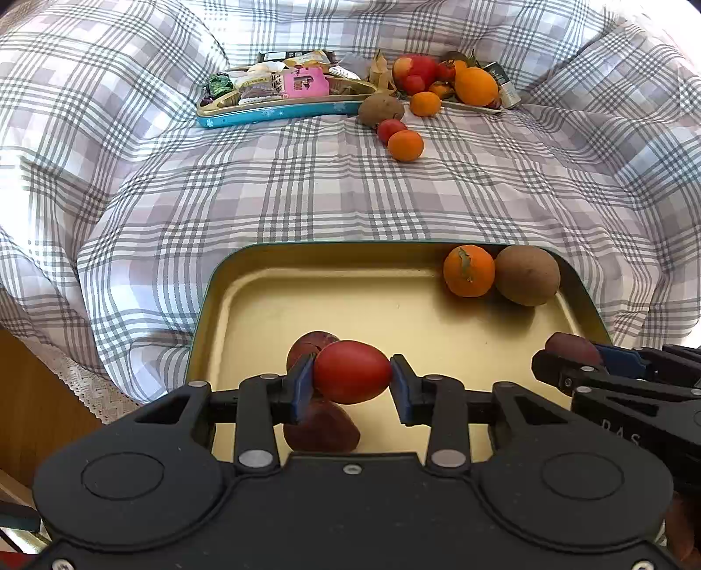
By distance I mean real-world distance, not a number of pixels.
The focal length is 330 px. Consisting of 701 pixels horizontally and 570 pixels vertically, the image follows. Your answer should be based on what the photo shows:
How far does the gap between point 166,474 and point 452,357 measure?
0.215 meters

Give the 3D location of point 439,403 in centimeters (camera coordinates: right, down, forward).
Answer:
(2.4, 3.3, 8.5)

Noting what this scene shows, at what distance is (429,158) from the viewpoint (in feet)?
1.165

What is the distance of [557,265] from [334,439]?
0.220 meters

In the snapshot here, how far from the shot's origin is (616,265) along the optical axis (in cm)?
26.5

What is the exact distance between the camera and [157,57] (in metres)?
0.342

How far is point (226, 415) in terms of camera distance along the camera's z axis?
9.1 cm

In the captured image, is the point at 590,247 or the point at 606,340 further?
the point at 590,247

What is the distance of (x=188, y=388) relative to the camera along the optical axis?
0.286 feet

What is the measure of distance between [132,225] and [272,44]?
454mm

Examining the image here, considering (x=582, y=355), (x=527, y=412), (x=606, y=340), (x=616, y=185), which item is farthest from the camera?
(x=616, y=185)

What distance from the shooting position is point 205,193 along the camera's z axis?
1.012ft

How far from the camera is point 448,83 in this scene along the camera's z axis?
1.437 feet

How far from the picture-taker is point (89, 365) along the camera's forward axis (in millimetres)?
320

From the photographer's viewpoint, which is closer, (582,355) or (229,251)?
(582,355)

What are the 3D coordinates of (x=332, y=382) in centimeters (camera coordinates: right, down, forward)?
(-0.9, 4.1, 13.4)

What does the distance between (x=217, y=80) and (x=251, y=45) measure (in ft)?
0.421

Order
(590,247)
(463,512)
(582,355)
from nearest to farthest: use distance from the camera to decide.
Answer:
(463,512) < (582,355) < (590,247)

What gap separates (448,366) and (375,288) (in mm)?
85

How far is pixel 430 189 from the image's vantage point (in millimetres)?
317

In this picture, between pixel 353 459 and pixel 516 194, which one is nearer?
pixel 353 459

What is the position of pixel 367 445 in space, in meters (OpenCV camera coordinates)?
(0.009, 0.104, 0.194)

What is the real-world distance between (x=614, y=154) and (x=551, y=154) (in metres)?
0.109
